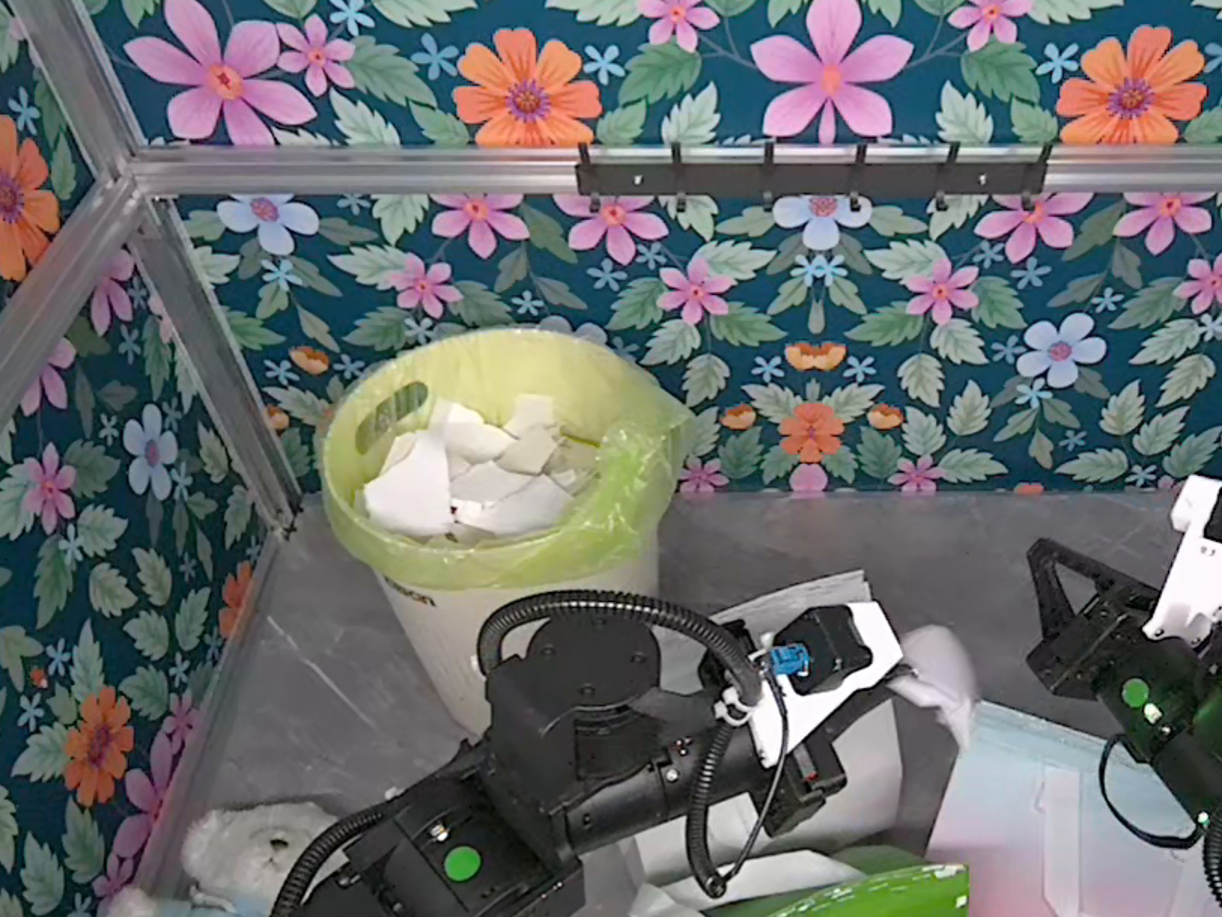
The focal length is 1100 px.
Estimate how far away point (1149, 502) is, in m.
1.238
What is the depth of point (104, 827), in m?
0.971
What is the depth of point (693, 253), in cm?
103.4
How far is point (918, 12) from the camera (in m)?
0.865
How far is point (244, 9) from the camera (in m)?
0.861
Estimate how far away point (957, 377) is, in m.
1.147
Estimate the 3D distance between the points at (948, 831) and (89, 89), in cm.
88.8
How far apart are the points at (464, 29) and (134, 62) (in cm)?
27.6
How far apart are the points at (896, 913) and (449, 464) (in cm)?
48.4
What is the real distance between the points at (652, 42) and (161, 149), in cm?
43.8
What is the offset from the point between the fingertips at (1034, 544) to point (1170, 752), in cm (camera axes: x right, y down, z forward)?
4.2, 11.3, -10.9
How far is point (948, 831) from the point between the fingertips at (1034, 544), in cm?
23.6
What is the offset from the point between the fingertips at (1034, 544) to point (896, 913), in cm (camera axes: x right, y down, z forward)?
-8.3, 23.4, 2.2
